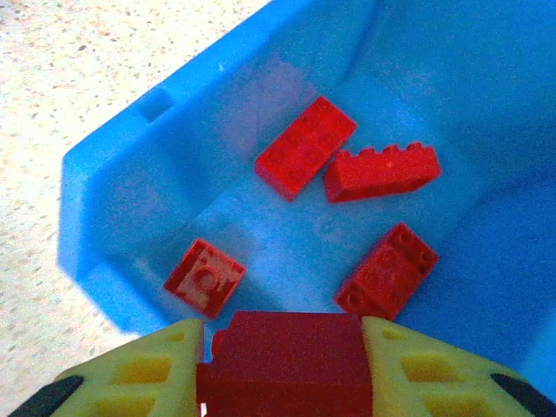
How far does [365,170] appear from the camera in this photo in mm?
196

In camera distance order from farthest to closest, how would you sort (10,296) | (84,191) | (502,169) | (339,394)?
(502,169) > (10,296) > (84,191) > (339,394)

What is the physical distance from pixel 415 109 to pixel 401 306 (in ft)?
0.450

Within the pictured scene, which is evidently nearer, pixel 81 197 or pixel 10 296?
pixel 81 197

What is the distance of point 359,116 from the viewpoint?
0.786 ft

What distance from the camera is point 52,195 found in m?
0.204

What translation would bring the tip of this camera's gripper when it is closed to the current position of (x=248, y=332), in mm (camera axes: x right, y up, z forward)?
(-10, 1, 2)

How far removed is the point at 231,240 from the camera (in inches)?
8.17

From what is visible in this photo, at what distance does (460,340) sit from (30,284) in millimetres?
219

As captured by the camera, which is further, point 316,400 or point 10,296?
point 10,296

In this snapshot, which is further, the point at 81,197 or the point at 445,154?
the point at 445,154

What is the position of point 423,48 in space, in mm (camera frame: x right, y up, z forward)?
(87, 99, 204)

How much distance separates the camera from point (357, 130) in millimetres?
237

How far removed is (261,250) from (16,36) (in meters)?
0.218

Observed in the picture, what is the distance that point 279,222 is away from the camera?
21.4cm

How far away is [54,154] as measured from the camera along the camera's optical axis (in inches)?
8.26

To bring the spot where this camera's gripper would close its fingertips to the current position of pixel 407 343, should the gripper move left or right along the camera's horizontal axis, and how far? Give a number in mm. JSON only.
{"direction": "right", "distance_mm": 27}

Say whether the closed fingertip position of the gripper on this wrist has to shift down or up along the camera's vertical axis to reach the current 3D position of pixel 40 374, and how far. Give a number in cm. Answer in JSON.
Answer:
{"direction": "down", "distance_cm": 5.2}

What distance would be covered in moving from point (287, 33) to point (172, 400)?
0.123 m

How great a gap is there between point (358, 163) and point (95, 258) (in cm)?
14.2

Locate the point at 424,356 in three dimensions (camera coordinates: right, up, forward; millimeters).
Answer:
(30, -30, 70)

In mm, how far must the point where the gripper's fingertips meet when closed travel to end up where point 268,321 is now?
9

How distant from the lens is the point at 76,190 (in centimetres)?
10.2

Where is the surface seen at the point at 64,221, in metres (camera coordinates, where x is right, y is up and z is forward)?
(-0.074, -0.003, 0.116)

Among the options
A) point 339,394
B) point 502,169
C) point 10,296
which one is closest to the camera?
point 339,394

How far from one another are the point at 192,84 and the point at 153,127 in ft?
0.062

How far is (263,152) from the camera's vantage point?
0.204 metres
